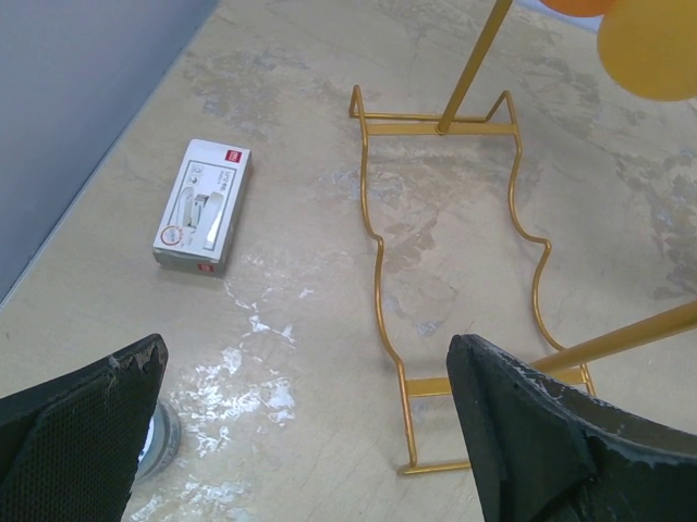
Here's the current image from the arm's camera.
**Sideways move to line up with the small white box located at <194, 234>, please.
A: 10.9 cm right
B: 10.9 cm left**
B

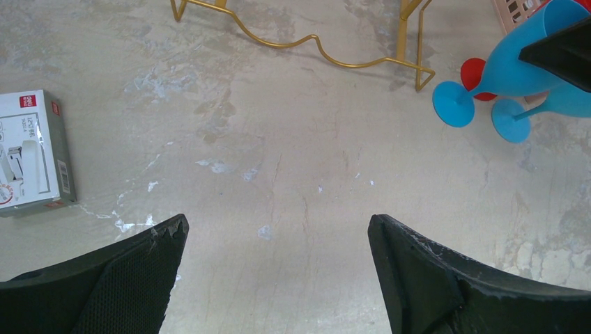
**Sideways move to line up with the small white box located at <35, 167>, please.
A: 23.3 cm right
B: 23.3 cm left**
B

